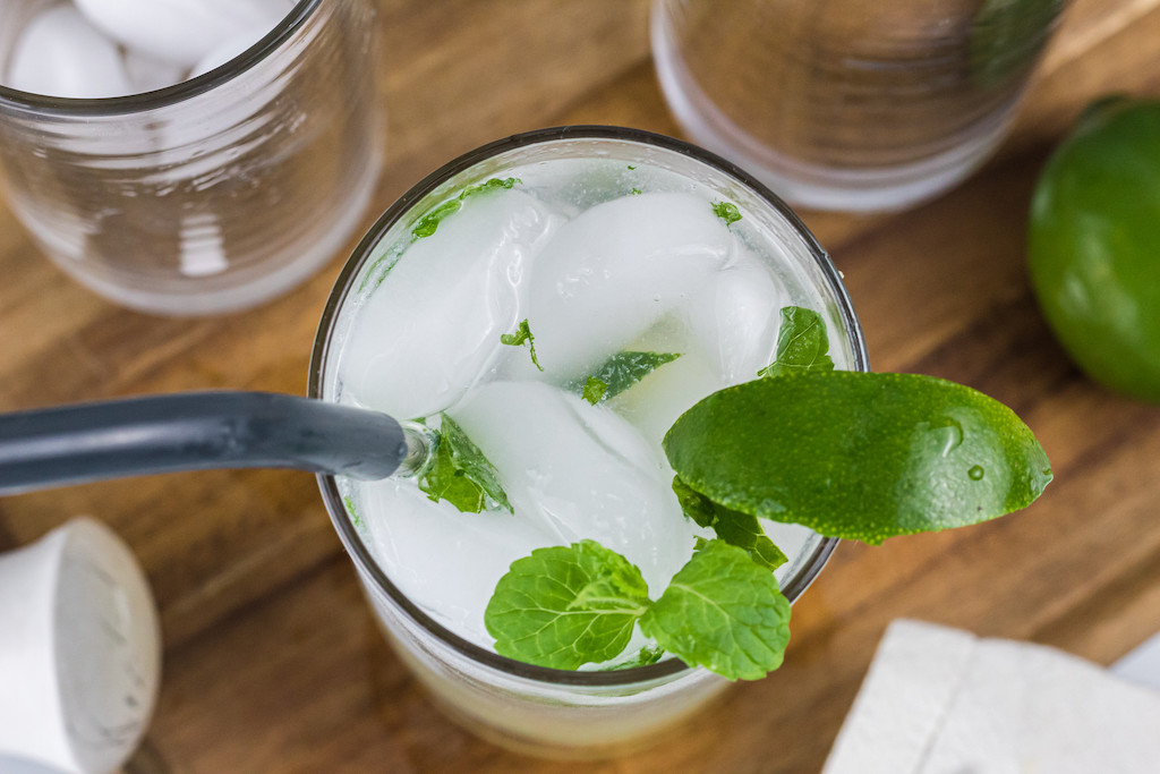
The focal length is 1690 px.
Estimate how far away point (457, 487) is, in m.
0.258
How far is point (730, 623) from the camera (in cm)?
23.9
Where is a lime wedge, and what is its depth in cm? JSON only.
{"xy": [859, 454], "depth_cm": 23.7}
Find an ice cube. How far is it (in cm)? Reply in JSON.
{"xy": [580, 475], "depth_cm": 25.8}
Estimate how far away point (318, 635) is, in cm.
32.9
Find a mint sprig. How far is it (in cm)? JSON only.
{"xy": [616, 598], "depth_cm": 24.7}
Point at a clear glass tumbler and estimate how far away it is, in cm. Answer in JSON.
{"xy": [472, 665], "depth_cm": 24.7}
